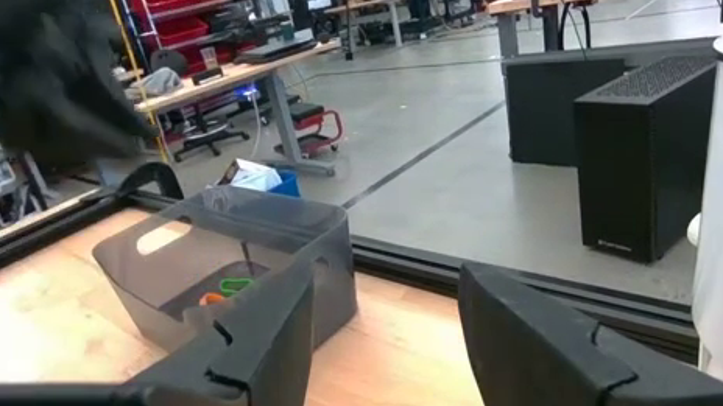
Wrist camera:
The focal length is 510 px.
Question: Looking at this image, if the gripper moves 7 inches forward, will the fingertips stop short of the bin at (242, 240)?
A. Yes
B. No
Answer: A

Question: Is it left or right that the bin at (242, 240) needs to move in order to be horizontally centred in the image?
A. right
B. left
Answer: A

